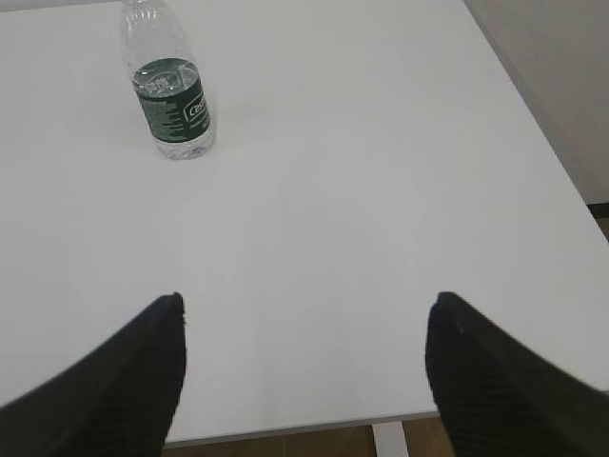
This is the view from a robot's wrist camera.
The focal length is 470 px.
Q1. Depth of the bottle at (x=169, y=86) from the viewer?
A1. 0.401 m.

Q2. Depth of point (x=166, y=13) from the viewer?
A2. 0.381 m.

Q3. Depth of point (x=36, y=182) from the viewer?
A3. 0.450 m.

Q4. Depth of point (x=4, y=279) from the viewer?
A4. 0.382 m.

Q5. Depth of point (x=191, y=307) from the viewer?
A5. 0.365 m.

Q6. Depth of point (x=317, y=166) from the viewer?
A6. 0.459 m.

